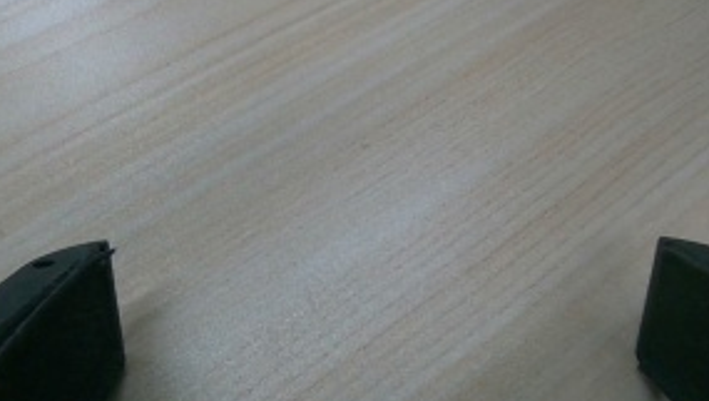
camera range to the surface at 613,359 - 10.3 centimeters
Distance (the surface at 6,140, the surface at 374,245) - 8.7 centimeters
dist the surface at 287,362 to the surface at 680,75 - 11.7 centimeters
direct distance the surface at 18,80–the surface at 575,237 - 13.4 centimeters
estimated depth of the surface at 6,140 - 12.1 centimeters
the surface at 680,75 distance from viewpoint - 13.6 centimeters
greater camera distance (the surface at 18,80, the surface at 287,362) - The surface at 18,80
